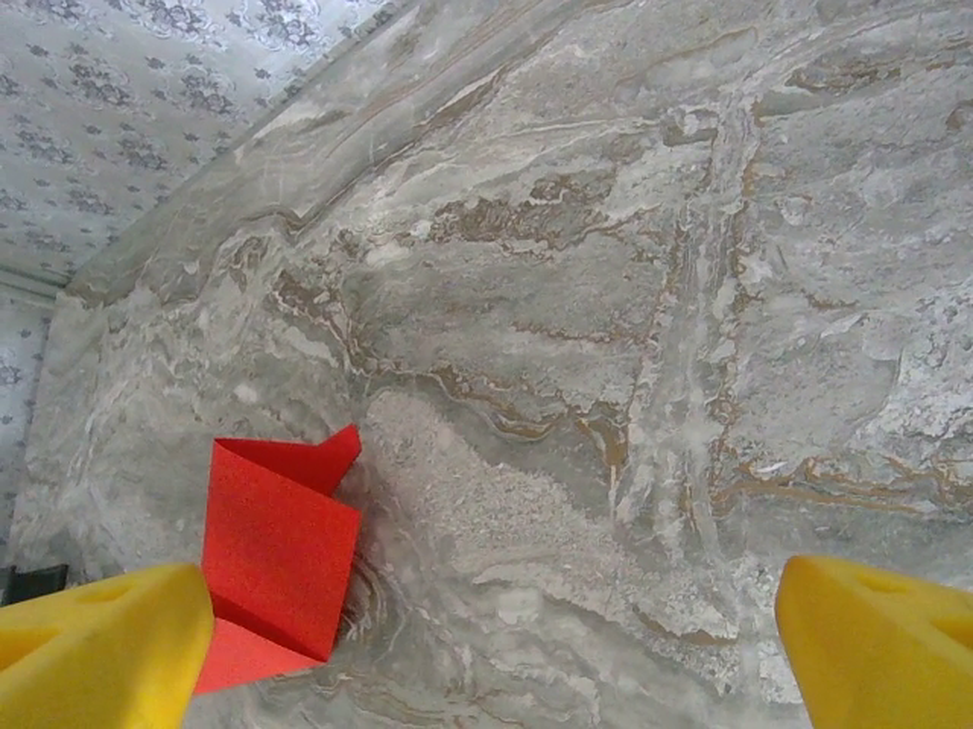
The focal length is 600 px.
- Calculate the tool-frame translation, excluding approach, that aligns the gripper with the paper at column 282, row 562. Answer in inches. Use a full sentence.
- Aligning the claw with the paper at column 282, row 562 in the tool frame takes 4.1in to the left and 5.7in down.
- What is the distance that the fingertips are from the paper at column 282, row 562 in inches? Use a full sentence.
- The separation between the fingertips and the paper at column 282, row 562 measures 9.4in.
